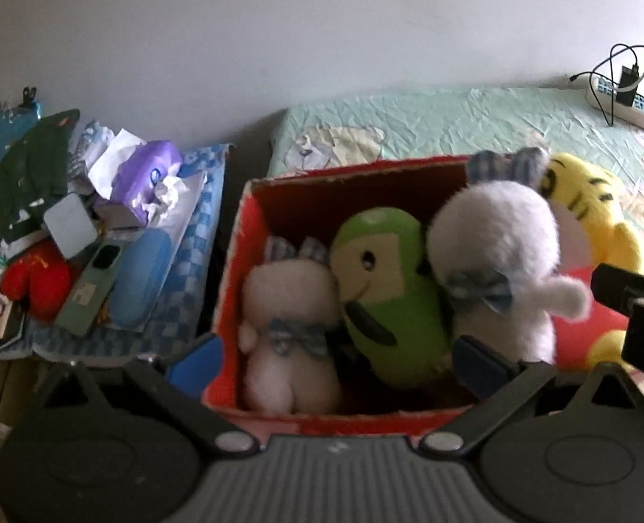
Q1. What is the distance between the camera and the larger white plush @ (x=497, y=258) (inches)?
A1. 6.5 inches

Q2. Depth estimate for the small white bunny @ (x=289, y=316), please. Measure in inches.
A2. 9.2 inches

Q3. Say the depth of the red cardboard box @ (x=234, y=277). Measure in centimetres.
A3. 24.1 centimetres

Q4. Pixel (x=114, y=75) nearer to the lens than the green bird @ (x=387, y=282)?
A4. No

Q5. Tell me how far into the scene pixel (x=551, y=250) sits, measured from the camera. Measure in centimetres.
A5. 16.3 centimetres

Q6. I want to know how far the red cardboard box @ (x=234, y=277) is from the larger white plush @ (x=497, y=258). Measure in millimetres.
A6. 167 millimetres

